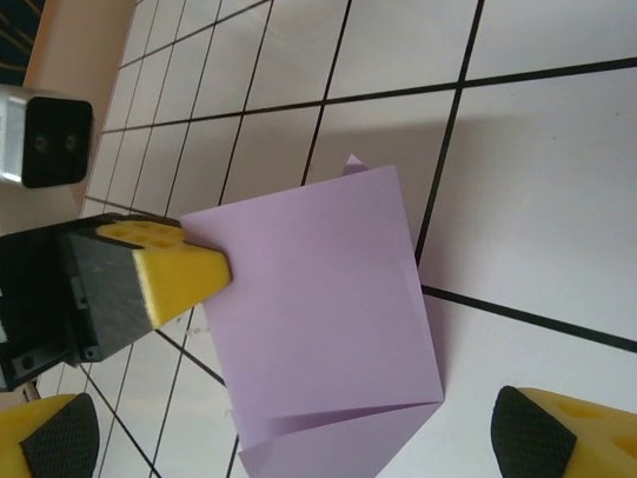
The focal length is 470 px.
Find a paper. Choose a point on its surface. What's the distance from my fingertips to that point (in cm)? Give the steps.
Where the fingertips would meet: at (294, 416), depth ≈ 9.3 cm
Paper: at (320, 325), depth ≈ 19.9 cm
Ahead = object depth − fingertip depth = 19.9 − 9.3 = 10.6 cm
Right of the fingertips ≈ 1.3 cm
Down from the fingertips ≈ 0.0 cm
Total distance = √(ahead² + right² + down²) = √(10.6² + 1.3² + 0.0²) = 10.7 cm
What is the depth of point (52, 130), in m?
0.21
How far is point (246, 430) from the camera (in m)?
0.22
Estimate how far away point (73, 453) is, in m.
0.09
